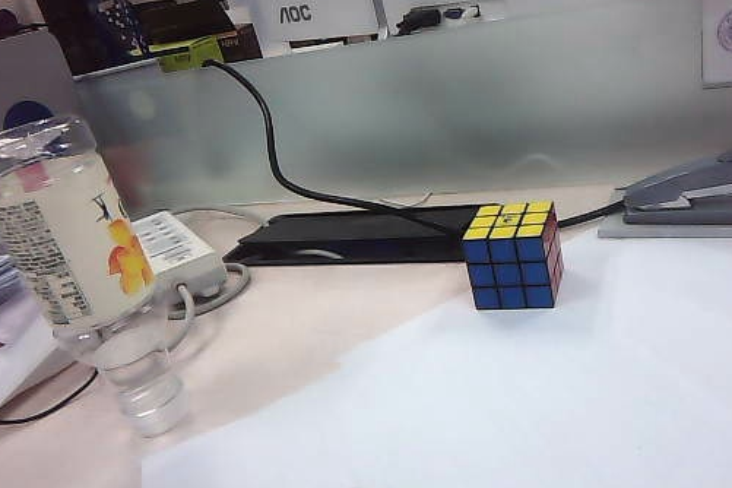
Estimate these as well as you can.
The distance from the camera to the white power strip is 22.6 inches.
The physical length of the bottle comes to roughly 7.9 inches.
The bottle appears at a camera distance of 13.6 inches.
